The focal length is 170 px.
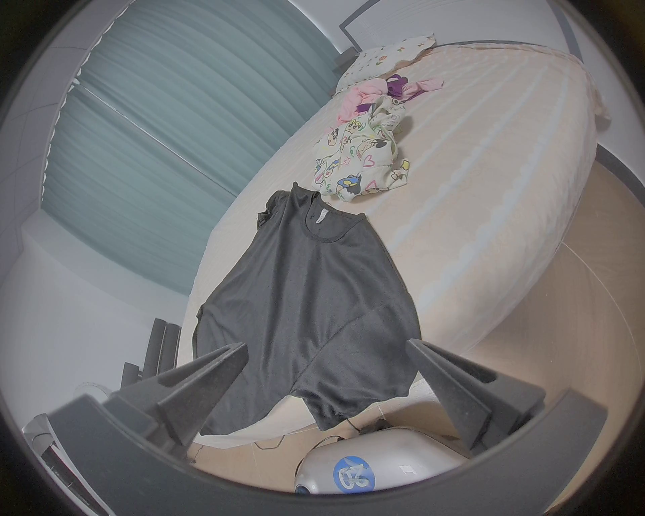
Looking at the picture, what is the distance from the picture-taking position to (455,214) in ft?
0.538

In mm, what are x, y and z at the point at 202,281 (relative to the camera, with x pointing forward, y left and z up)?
(779, 613, -118)

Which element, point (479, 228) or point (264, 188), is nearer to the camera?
point (479, 228)

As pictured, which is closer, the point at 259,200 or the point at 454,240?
the point at 454,240

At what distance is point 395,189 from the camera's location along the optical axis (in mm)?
243

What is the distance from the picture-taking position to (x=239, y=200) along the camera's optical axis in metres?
1.115

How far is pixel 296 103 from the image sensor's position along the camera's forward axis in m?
1.235

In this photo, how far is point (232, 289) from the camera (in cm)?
43.8

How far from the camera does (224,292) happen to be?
0.465 meters

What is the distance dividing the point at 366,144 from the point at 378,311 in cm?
24.6

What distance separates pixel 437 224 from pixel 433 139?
0.188m

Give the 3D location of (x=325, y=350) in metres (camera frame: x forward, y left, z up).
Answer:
(0.182, -0.004, -0.104)

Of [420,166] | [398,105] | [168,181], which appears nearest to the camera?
[420,166]

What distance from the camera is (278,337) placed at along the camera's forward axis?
0.809 feet

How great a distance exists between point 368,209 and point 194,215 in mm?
1949

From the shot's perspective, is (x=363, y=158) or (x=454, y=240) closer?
(x=454, y=240)

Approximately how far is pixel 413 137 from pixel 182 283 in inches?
108.68

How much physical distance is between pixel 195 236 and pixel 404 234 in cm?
214.7

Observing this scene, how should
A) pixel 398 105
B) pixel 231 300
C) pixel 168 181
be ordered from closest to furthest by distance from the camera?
pixel 398 105, pixel 231 300, pixel 168 181

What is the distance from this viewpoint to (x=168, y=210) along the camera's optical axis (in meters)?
1.394

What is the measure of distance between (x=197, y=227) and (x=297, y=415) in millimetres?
2044

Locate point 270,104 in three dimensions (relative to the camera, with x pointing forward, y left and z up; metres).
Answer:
(1.178, 0.451, 1.341)

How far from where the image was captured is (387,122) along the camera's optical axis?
0.254m
